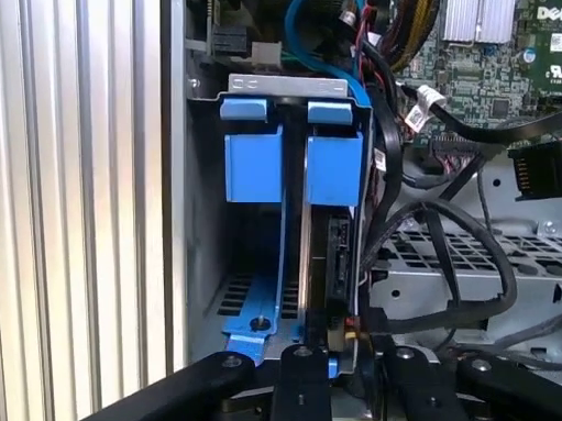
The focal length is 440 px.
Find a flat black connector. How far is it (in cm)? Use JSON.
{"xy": [544, 172], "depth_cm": 10.7}
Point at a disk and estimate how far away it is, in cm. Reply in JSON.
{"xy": [332, 174], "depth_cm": 16.5}
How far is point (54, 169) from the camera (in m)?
0.318
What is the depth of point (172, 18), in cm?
14.3
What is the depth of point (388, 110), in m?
0.206
